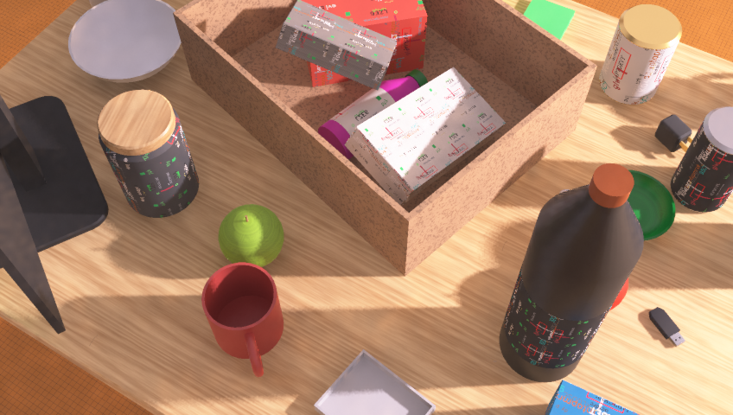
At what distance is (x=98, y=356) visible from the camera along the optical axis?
0.86m

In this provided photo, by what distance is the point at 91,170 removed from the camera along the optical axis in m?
0.98

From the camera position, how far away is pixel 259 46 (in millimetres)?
1092

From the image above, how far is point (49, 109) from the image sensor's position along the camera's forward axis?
3.372 ft

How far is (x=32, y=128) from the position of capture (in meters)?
1.01

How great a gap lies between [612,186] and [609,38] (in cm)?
56.5

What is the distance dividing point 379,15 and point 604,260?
0.48m

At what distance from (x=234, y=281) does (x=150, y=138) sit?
0.17m

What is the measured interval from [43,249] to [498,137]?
557 millimetres

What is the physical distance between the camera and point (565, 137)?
100.6 cm

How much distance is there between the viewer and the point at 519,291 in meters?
0.75

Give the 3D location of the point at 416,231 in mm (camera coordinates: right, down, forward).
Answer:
(52, 25, 840)

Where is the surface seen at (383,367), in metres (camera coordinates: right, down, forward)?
(0.017, 0.165, 0.837)

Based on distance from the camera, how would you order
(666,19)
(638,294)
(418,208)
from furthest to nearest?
(666,19), (638,294), (418,208)

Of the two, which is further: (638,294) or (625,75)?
(625,75)

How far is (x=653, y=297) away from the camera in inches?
35.13

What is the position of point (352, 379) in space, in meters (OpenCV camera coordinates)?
(-0.015, 0.179, 0.842)

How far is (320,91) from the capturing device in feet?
3.44

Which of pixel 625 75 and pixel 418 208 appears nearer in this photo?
pixel 418 208

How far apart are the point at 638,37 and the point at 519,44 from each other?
0.450ft

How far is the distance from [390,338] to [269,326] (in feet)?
0.44

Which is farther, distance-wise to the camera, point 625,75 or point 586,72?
point 625,75

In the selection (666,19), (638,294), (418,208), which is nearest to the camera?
(418,208)
